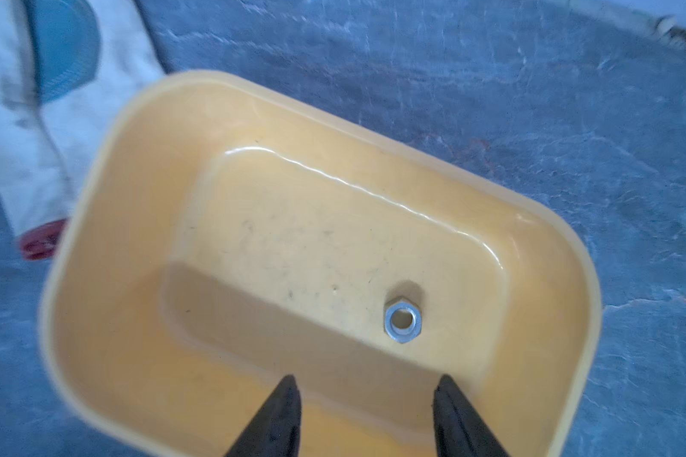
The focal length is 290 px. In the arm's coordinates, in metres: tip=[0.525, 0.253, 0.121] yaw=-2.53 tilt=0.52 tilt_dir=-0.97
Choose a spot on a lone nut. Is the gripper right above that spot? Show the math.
Lone nut: at (403, 321)
Going straight down, the gripper lands at: (363, 323)
Offset right in the image ≈ 0.026 m
Offset up in the image ≈ 0.002 m
Image right, in the arm's axes = (cos(yaw), sin(yaw)) = (cos(-2.53), sin(-2.53)) = (-0.819, -0.574)
Image up, in the arm's axes = (-sin(yaw), cos(yaw)) = (0.574, -0.819)
Move = offset right * image right + offset up * image up = 0.026 * (-0.819, -0.574) + 0.002 * (0.574, -0.819) = (-0.020, -0.017) m
Target = tip + move = (0.525, 0.253) + (-0.020, -0.017) = (0.505, 0.236) m
Length of the move = sqrt((-0.020)^2 + (-0.017)^2) = 0.026 m
Lined up (within 0.02 m)? 0.026 >= 0.02, so no
